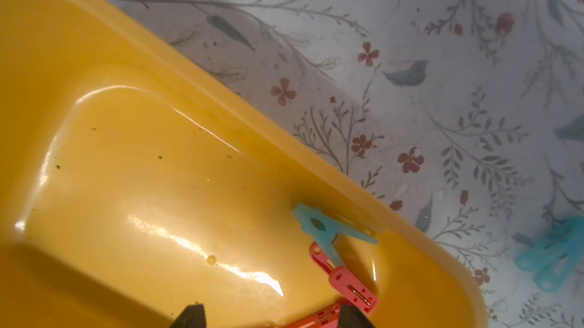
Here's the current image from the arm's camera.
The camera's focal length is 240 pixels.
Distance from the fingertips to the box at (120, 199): 11.0 centimetres.
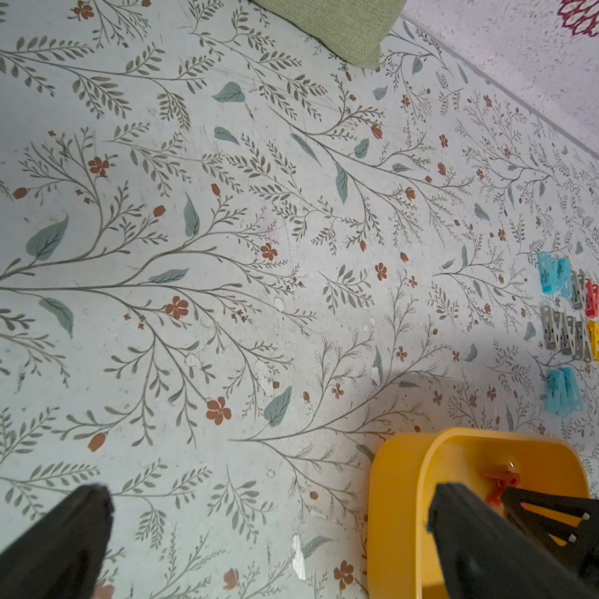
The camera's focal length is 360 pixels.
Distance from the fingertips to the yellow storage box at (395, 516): 22.6 centimetres.
